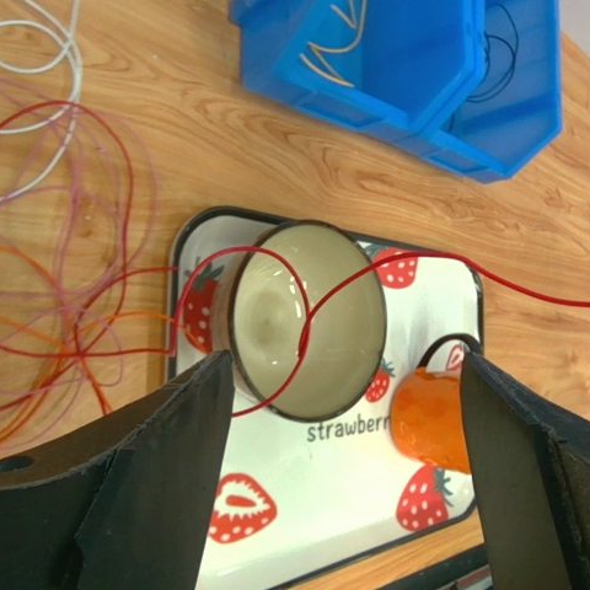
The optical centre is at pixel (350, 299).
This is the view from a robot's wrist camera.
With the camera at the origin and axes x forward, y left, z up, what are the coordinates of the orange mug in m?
(0.453, -0.065, -0.090)
